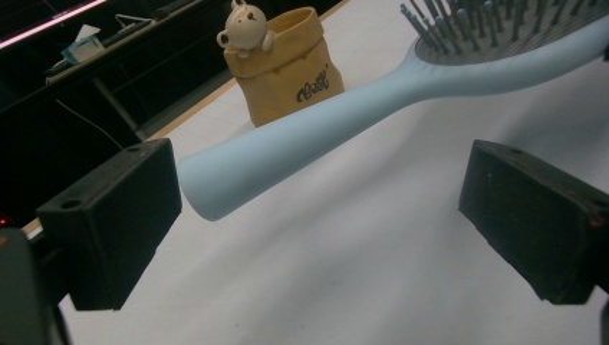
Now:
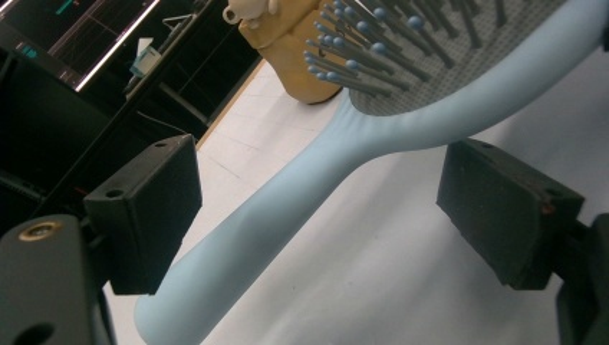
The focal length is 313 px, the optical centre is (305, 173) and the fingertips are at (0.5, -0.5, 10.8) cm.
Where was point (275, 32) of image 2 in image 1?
[261, 67]
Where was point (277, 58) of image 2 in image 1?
[255, 90]
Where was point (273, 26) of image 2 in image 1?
[261, 61]
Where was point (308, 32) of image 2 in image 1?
[292, 76]
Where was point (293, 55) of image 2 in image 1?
[272, 92]
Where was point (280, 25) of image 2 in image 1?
[268, 62]
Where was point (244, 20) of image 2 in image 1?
[234, 47]
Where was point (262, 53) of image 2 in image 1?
[238, 82]
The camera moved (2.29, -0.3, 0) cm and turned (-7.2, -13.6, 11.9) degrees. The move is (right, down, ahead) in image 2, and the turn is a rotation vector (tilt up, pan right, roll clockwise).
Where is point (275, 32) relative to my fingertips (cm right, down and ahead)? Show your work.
Match in image 1: (261, 67)
Lens distortion: small
With the camera's turn undone = (261, 67) rotated by (7.2, 13.6, -11.9) degrees = (309, 27)
Shift in x = 309 − 275 = 34 px
Pixels from centre = 309 − 305 = 4 px
Depth = (focal length × move right − pixels from centre × move ahead) ÷ shift = (313 × 2.29 − 4 × 0) ÷ 34 = (716.77 − 0) ÷ 34 = 716.77 ÷ 34 = 21.1 cm
Right of the camera = (x − centre x) × depth ÷ focal length = (275 − 305) × 21.1 ÷ 313 = -2.0 cm
Down from the camera = (y − centre y) × depth ÷ focal length = (32 − 173) × 21.1 ÷ 313 = -9.5 cm
Offset = (right, down, depth) − fingertips = (-2.0, -9.5, 21.1) − (0.5, -0.5, 10.8) = (-2.5, -9.0, 10.3) cm
If I closed now, would that point be between the fingertips? no
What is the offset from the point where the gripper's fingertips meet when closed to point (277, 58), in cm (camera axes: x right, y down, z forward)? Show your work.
Match in image 1: (255, 90)
Lens distortion: small
With the camera's turn undone = (255, 90) rotated by (7.2, 13.6, -11.9) degrees = (308, 53)
Shift in x = 308 − 277 = 31 px
Pixels from centre = 308 − 305 = 3 px
Depth = (focal length × move right − pixels from centre × move ahead) ÷ shift = (313 × 2.29 − 3 × 0) ÷ 31 = (716.77 − 0) ÷ 31 = 716.77 ÷ 31 = 23.1 cm
Right of the camera = (x − centre x) × depth ÷ focal length = (277 − 305) × 23.1 ÷ 313 = -2.1 cm
Down from the camera = (y − centre y) × depth ÷ focal length = (58 − 173) × 23.1 ÷ 313 = -8.5 cm
Offset = (right, down, depth) − fingertips = (-2.1, -8.5, 23.1) − (0.5, -0.5, 10.8) = (-2.6, -8.0, 12.3) cm
If I closed now, would that point be between the fingertips? no
